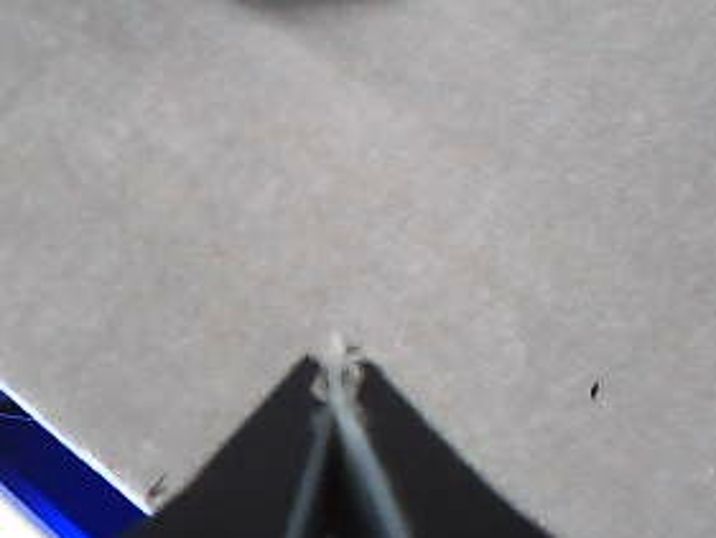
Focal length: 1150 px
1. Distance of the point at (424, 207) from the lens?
The distance from the camera to the point at (424, 207) is 44.2 centimetres.
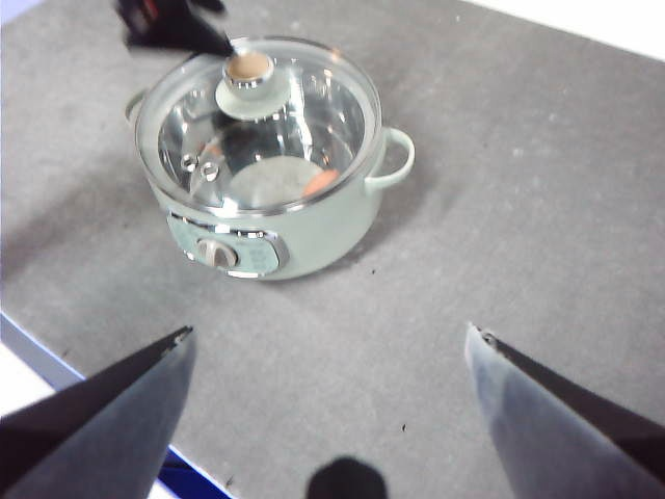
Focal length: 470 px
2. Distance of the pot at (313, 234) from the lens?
The distance from the camera to the pot at (313, 234) is 43.9 centimetres.
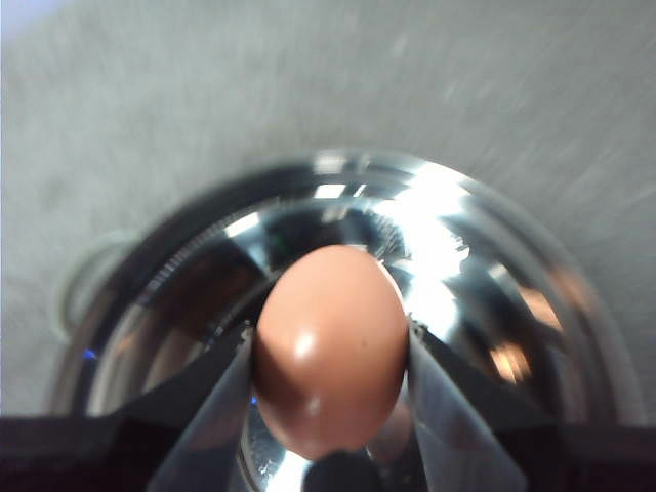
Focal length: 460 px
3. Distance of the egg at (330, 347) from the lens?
The distance from the camera to the egg at (330, 347) is 10.9 centimetres.
